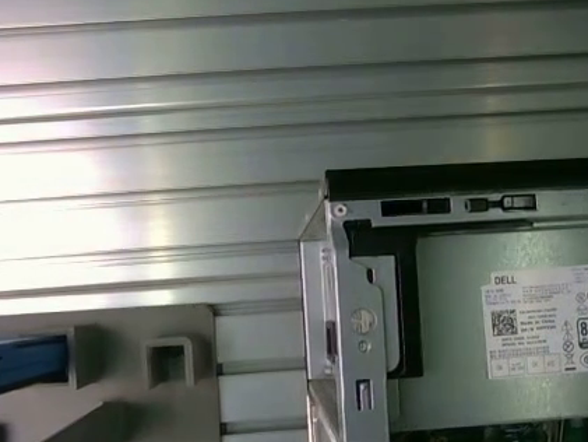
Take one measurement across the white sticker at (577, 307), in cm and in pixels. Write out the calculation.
Real size ≈ 4.2 cm
Endpoints: (574, 266), (582, 372)
Apparent size = sqrt((582 - 574)^2 + (372 - 266)^2) = 106 px
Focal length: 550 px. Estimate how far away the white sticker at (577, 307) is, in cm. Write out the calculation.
Distance from the camera = focal length * real size / apparent size = 550 * 4.2 / 106 = 21.8 cm
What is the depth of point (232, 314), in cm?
37.4
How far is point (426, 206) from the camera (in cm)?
21.0
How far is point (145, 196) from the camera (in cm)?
37.5
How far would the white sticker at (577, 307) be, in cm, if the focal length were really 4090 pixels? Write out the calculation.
Distance from the camera = focal length * real size / apparent size = 4090 * 4.2 / 106 = 162.1 cm
